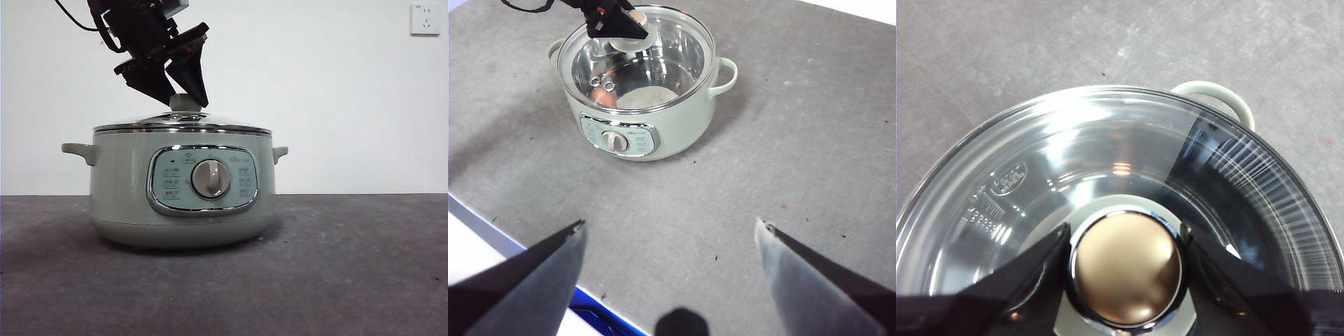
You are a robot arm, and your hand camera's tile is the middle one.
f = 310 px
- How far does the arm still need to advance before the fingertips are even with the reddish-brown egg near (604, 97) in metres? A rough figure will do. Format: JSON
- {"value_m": 0.42}
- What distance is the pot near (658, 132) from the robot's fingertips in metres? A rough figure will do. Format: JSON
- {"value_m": 0.34}
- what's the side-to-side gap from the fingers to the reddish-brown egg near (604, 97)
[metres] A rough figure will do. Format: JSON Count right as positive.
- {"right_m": -0.12}
